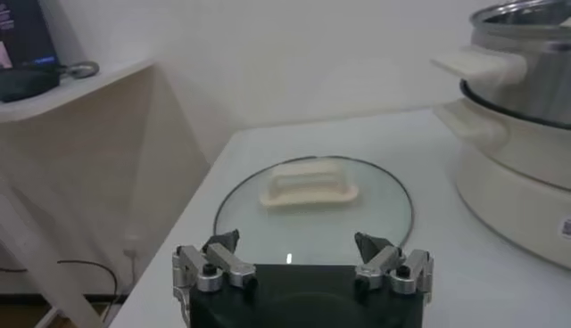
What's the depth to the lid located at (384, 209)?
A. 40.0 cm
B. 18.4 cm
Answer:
A
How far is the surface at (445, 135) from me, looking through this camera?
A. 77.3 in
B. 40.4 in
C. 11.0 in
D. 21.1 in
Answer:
D
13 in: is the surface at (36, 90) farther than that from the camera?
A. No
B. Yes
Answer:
B
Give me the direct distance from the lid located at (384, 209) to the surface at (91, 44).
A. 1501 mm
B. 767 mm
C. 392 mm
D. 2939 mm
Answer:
B
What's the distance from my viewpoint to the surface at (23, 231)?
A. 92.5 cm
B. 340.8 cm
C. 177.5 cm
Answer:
A
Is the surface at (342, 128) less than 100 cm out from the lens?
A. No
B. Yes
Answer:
B
